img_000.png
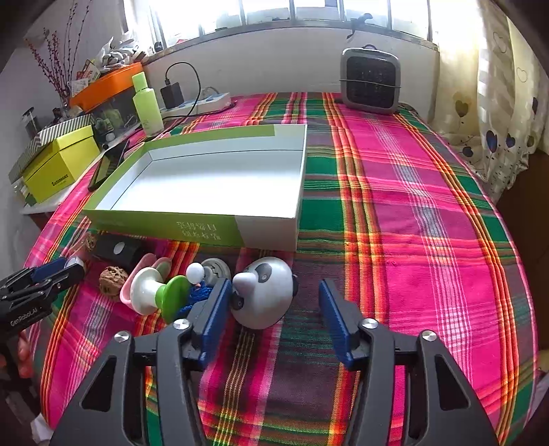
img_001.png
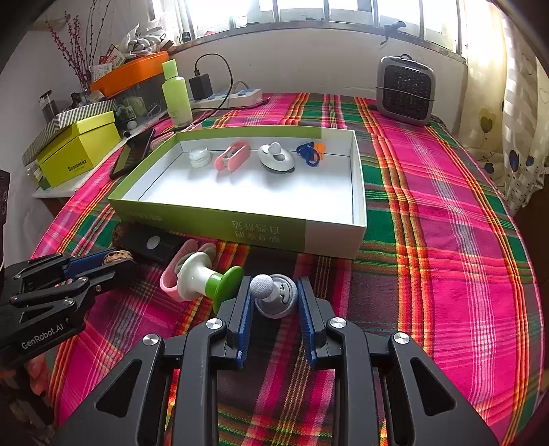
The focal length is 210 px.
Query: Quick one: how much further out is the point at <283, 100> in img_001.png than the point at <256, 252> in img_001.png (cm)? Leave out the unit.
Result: 26
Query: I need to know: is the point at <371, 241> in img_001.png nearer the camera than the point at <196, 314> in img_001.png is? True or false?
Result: False
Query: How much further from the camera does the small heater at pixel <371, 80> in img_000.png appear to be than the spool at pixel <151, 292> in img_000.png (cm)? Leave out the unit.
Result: 17
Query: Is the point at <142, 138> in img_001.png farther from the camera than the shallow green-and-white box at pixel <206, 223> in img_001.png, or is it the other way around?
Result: point at <142, 138> in img_001.png
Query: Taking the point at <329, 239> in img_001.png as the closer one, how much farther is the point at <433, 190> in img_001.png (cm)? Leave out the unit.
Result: 5
